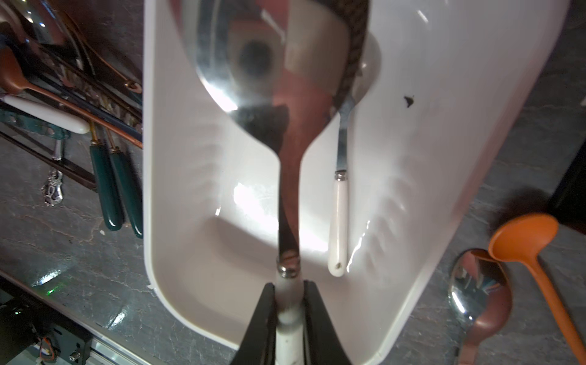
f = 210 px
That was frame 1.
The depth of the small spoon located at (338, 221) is 17 centimeters.
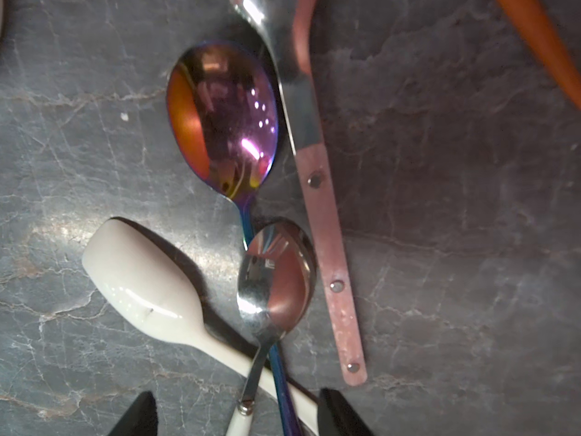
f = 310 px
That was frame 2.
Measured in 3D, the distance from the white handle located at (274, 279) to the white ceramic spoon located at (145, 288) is 6 centimeters.
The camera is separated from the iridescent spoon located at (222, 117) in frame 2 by 10 centimeters.
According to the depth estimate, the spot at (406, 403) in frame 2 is 18 centimeters from the camera.
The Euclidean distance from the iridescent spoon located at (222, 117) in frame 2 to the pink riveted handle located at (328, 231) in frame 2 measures 6 centimeters.
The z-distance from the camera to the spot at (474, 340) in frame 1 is 17 centimeters.
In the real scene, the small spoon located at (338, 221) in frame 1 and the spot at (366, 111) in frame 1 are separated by 8 centimeters, point to point.
